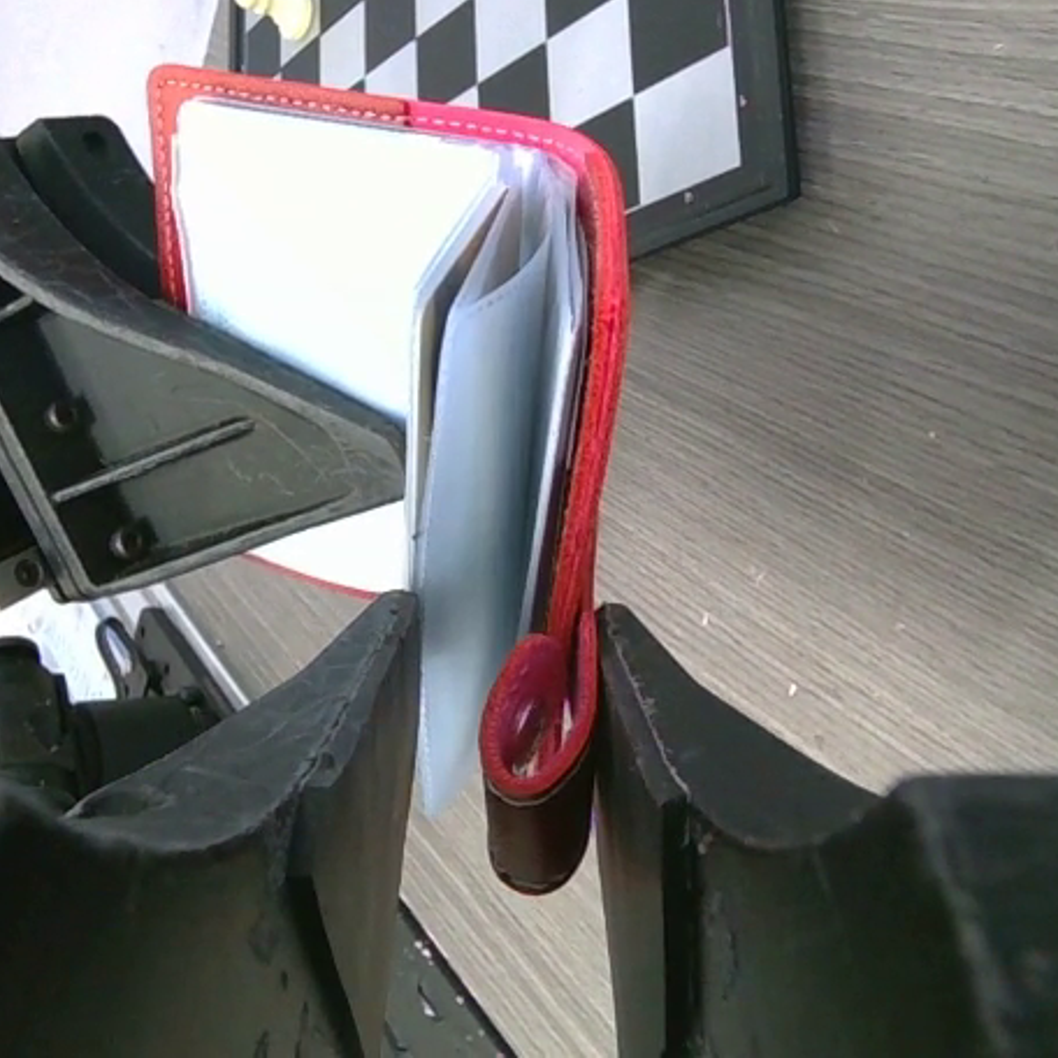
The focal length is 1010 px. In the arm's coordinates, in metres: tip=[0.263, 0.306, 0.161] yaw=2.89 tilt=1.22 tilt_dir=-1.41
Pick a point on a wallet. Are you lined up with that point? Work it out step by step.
Wallet: pixel (539, 699)
Going straight down, the gripper lands at: (500, 617)
Error right in the image ≈ 0.019 m
Error up in the image ≈ -0.011 m
Image right, in the arm's axes = (cos(yaw), sin(yaw)) = (cos(2.89), sin(2.89)) = (-0.969, 0.249)
Image up, in the arm's axes = (-sin(yaw), cos(yaw)) = (-0.249, -0.969)
Move = error right · image right + error up · image up = 0.019 · (-0.969, 0.249) + (-0.011) · (-0.249, -0.969) = (-0.016, 0.015) m
Goal = tip + move = (0.263, 0.306) + (-0.016, 0.015) = (0.247, 0.321) m
Length of the move = √((-0.016)² + 0.015²) = 0.022 m
Lined up (within 0.02 m)? 0.022 ≥ 0.02, so no
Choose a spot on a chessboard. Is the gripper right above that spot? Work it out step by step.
Chessboard: pixel (613, 38)
Going straight down, the gripper lands at: (500, 617)
Error right in the image ≈ -0.080 m (measured parallel to the ground, though from here the point appears right of the landing spot)
Error up in the image ≈ 0.187 m
Image right, in the arm's axes = (cos(yaw), sin(yaw)) = (cos(2.89), sin(2.89)) = (-0.969, 0.249)
Image up, in the arm's axes = (-sin(yaw), cos(yaw)) = (-0.249, -0.969)
Move = error right · image right + error up · image up = -0.080 · (-0.969, 0.249) + 0.187 · (-0.249, -0.969) = (0.031, -0.201) m
Goal = tip + move = (0.263, 0.306) + (0.031, -0.201) = (0.294, 0.105) m
Length of the move = √(0.031² + (-0.201)²) = 0.203 m
Lined up (within 0.02 m)? 0.203 ≥ 0.02, so no
